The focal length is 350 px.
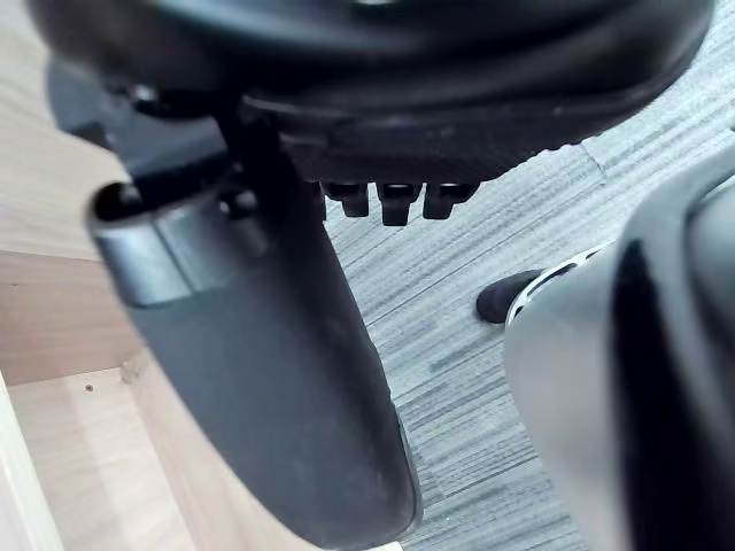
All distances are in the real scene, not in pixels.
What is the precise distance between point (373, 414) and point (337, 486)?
17 mm

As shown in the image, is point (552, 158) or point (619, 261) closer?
point (619, 261)

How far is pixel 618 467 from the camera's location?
10.6 centimetres

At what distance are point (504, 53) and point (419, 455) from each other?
65.7 centimetres

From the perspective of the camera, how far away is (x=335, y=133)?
0.169 feet

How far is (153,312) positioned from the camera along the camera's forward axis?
50 mm

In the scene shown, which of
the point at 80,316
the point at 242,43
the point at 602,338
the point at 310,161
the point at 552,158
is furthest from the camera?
the point at 552,158

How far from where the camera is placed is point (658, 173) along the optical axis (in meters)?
0.510

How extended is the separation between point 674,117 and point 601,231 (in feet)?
0.626

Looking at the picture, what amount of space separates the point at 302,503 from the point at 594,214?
600 millimetres

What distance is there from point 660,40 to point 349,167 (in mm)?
48

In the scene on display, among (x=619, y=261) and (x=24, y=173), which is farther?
(x=24, y=173)

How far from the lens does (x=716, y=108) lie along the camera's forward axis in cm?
49.0

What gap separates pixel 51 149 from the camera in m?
0.284

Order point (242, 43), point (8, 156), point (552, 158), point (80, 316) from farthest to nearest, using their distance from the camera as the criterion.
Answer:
point (552, 158) → point (80, 316) → point (8, 156) → point (242, 43)

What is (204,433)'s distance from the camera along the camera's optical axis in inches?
2.38

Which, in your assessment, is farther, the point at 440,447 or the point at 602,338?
the point at 440,447

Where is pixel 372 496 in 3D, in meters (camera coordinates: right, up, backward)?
(-0.001, -0.048, -0.076)

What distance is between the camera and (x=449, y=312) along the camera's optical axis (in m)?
0.599

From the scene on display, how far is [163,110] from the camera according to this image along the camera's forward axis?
4.4cm

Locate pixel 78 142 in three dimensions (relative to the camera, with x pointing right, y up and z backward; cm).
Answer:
(-25.3, 11.4, -29.4)

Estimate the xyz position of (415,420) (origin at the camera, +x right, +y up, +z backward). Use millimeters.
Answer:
(70, -252, -609)

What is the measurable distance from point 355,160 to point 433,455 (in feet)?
2.088
